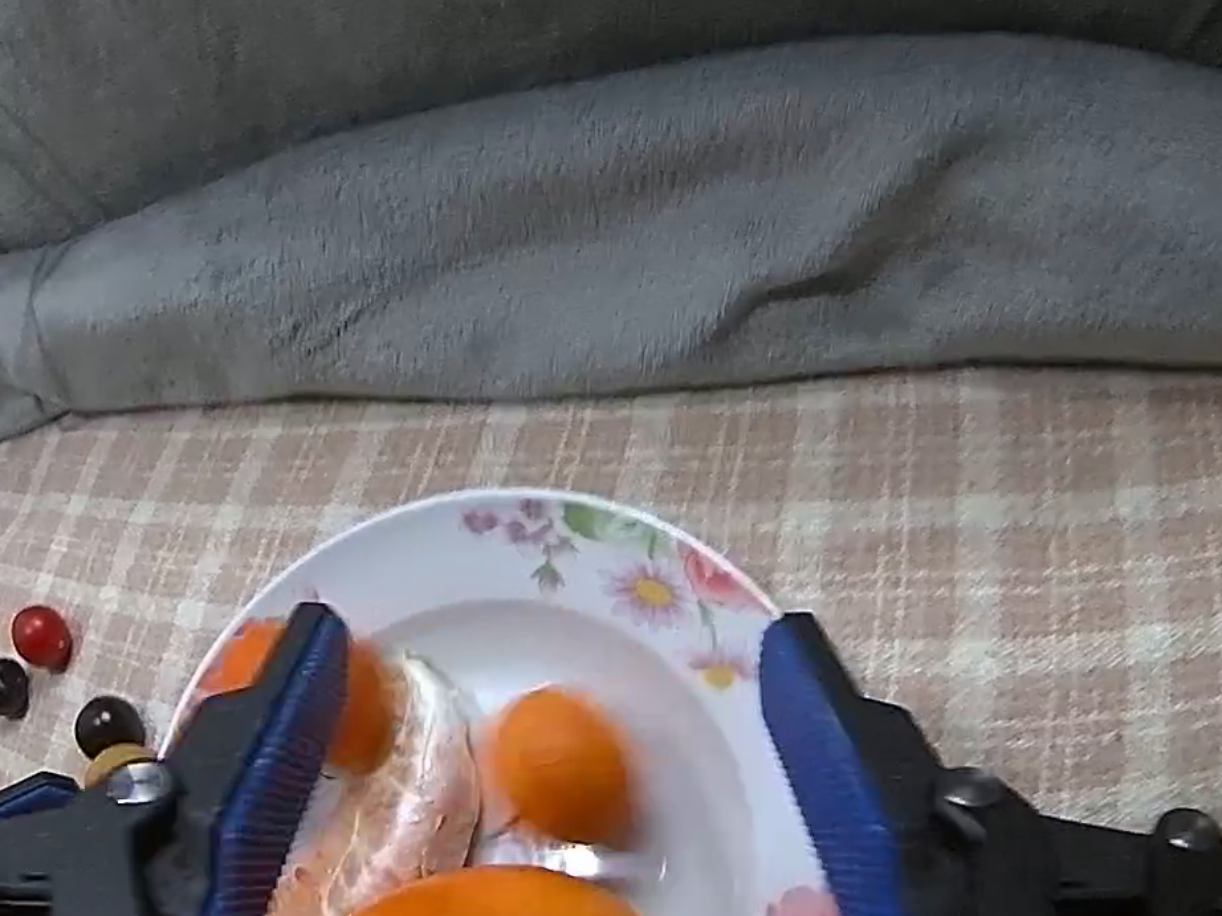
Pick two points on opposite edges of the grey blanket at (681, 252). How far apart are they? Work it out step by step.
True size ≈ 9.0 cm
Endpoints: (670, 67), (689, 383)
Size in pixels = √((689 - 670)² + (383 - 67)²) = 317 px
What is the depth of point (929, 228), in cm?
19.3
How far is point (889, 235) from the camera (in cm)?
19.8
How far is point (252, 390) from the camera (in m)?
0.298
